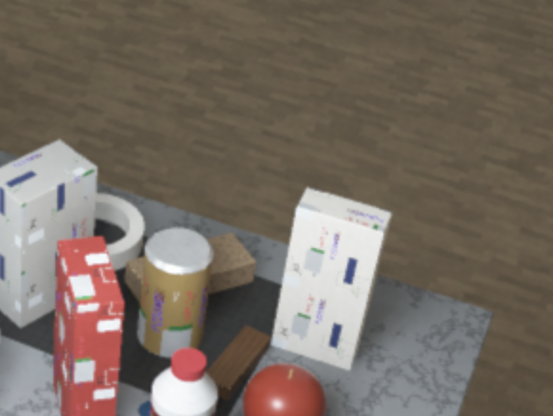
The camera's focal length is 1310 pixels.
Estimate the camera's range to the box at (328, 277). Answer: Somewhere near 127 centimetres.
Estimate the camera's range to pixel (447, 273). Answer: Somewhere near 267 centimetres.
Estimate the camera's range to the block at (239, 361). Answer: Somewhere near 130 centimetres.
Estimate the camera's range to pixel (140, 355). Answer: Somewhere near 131 centimetres.
